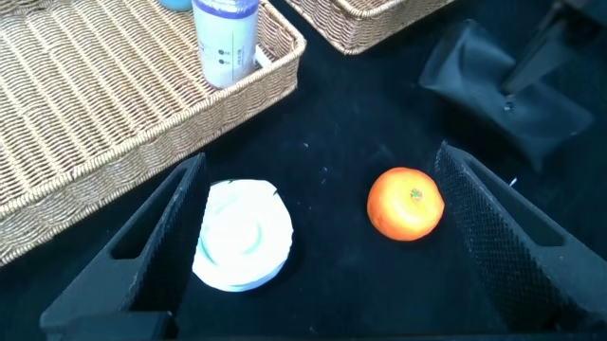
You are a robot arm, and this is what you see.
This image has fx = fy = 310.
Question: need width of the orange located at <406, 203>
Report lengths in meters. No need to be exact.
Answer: Maybe 0.07m.

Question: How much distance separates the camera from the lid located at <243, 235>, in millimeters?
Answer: I'd estimate 281mm.

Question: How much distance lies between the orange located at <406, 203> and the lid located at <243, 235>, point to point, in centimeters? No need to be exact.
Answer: I get 16cm.

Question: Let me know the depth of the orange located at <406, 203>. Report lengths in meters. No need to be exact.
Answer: Somewhere near 0.29m.

